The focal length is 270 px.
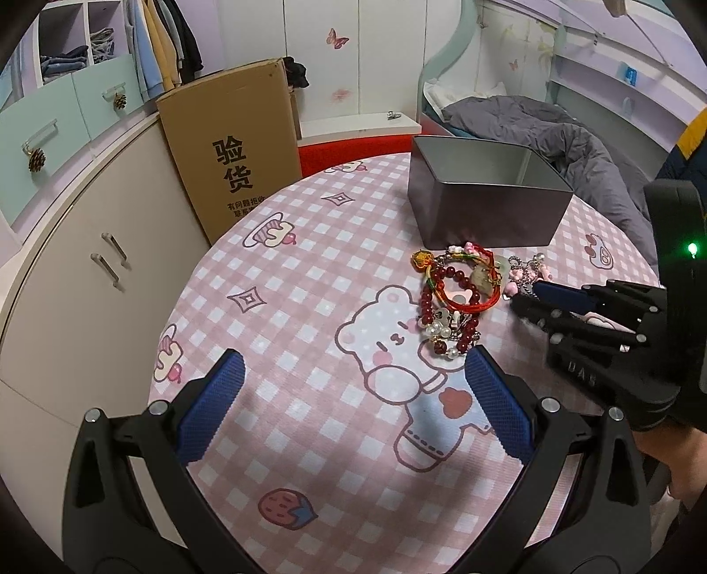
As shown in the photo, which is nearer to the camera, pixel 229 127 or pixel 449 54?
pixel 229 127

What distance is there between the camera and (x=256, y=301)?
7.84 inches

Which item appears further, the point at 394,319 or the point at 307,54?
the point at 307,54

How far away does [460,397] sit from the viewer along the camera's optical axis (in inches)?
5.78

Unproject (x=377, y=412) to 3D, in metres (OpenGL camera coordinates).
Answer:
(0.013, -0.082, -0.144)

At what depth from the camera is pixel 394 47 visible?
1.135 meters

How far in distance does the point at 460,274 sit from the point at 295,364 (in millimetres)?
139

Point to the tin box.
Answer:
(477, 212)

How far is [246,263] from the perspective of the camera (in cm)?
22.6

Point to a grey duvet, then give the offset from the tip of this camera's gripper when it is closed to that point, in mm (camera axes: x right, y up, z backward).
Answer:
(552,128), offset (855, 662, -698)

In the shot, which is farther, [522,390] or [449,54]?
[449,54]

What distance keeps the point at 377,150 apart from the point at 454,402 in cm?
133.2

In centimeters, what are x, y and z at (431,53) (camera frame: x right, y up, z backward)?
(45.1, 129.9, -117.9)

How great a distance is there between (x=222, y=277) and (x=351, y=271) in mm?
112

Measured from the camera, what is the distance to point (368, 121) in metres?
1.333

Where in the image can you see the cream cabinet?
[88, 265]

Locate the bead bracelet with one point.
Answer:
(435, 300)

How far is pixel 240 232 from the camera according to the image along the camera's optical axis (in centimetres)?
25.4

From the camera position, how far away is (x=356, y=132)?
4.091ft

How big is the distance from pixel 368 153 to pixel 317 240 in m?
1.197

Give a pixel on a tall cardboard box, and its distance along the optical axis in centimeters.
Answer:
[229,150], 79.1 centimeters

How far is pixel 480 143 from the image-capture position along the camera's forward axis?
0.239 m
